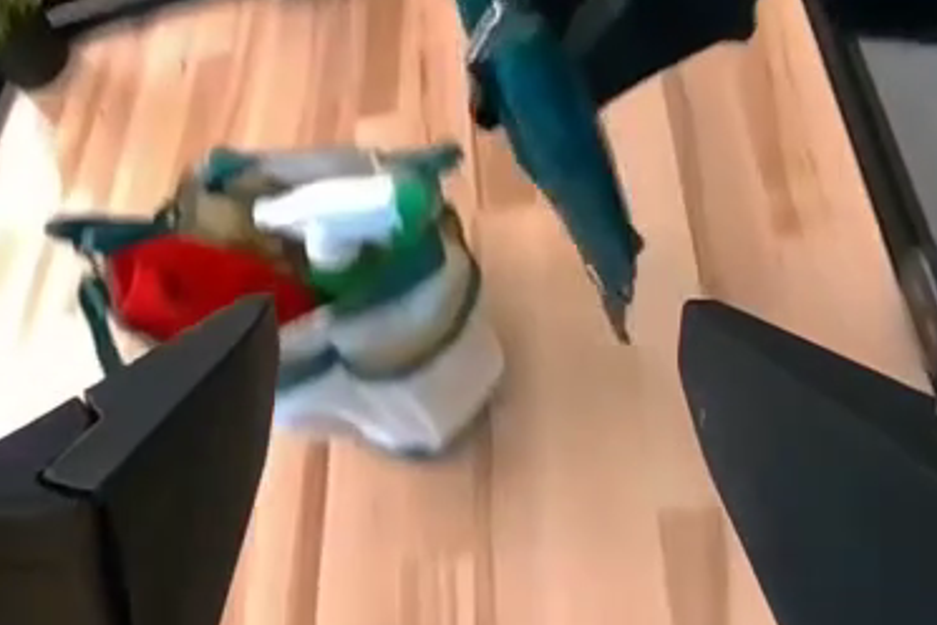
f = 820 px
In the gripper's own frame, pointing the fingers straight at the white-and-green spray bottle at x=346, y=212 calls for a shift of 0.036 m to the left and 0.077 m down.
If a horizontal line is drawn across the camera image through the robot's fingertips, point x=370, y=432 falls below it.
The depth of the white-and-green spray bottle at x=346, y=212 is 0.373 m.
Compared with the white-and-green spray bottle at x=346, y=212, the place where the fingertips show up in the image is lower.
